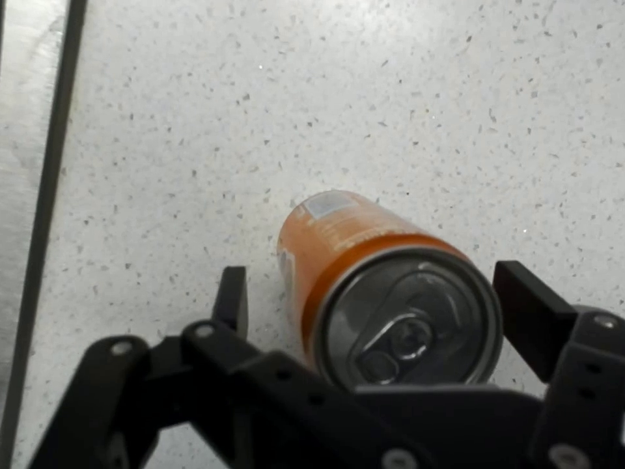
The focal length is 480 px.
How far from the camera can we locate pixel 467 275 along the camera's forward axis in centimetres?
14.0

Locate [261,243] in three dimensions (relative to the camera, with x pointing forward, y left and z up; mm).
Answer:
(228, 25, -4)

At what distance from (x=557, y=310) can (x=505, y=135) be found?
0.126m

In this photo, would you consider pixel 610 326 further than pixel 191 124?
No

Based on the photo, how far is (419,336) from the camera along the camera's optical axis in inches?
5.55

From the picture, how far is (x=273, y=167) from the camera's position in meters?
0.221

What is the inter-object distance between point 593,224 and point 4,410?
1.006ft

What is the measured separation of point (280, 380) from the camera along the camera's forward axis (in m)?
0.092

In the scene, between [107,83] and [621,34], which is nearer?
[107,83]

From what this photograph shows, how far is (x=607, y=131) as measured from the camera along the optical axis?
24.3cm

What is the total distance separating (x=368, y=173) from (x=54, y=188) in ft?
0.472

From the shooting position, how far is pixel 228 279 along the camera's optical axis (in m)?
0.145

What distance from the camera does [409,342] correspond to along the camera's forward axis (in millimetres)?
141

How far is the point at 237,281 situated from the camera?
0.144 m

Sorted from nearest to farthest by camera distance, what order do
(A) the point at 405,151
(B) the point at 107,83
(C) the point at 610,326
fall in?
(C) the point at 610,326 → (B) the point at 107,83 → (A) the point at 405,151

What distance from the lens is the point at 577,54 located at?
0.762 ft

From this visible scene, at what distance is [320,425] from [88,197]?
0.174 m

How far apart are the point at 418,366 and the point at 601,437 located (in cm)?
6.6

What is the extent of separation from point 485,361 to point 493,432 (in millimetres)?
59

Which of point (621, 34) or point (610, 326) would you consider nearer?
point (610, 326)

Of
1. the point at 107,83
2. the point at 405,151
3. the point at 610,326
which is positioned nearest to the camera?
the point at 610,326

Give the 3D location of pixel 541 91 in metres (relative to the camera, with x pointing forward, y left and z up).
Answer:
(0.234, -0.108, 0.067)

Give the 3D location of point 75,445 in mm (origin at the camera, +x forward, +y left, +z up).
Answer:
(80, 41, -37)
